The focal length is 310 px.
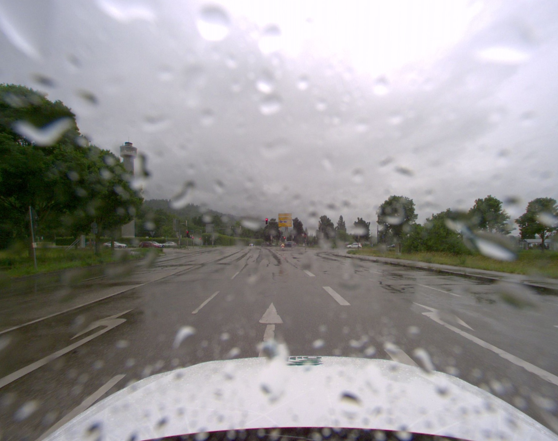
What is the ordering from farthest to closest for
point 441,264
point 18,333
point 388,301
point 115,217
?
point 115,217 > point 441,264 > point 388,301 > point 18,333

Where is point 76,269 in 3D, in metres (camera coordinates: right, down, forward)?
(-11.99, 2.92, 18.93)

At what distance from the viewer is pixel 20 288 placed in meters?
14.8

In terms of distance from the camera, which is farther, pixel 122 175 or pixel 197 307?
pixel 122 175

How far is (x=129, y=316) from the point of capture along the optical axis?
6.54 metres

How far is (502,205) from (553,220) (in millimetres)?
8656

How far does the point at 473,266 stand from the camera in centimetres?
1587

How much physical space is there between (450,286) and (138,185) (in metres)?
32.5

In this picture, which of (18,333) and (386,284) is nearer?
(18,333)

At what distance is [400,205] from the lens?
50.0 meters

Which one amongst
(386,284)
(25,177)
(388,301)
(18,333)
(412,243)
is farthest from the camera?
(412,243)

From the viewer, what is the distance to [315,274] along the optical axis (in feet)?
45.7

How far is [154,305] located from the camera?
7.84 m

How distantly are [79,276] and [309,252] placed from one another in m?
44.2

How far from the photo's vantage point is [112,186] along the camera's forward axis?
30208mm

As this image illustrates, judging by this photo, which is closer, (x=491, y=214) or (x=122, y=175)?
(x=122, y=175)

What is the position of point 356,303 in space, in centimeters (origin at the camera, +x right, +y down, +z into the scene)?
(184, 195, 715)

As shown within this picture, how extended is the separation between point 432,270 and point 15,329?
1621 cm

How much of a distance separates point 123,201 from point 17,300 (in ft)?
76.0

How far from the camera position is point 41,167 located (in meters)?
19.9

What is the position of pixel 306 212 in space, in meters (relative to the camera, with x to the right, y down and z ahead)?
(5.47, -1.40, 59.99)

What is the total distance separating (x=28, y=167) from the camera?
769 inches

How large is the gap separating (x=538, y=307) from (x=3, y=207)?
108ft
